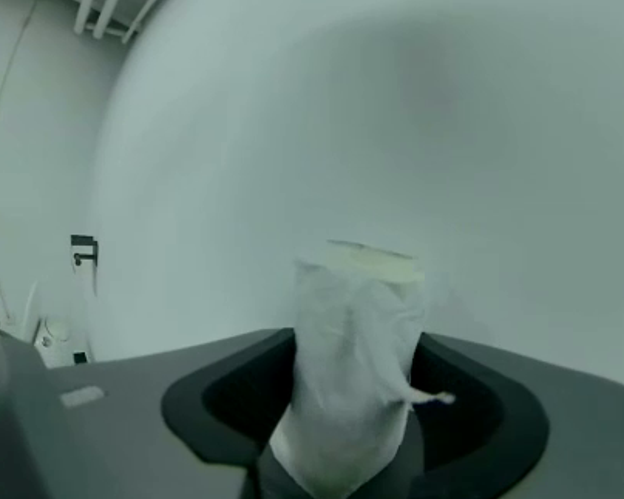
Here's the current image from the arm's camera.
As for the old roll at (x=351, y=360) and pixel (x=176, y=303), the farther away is pixel (x=176, y=303).
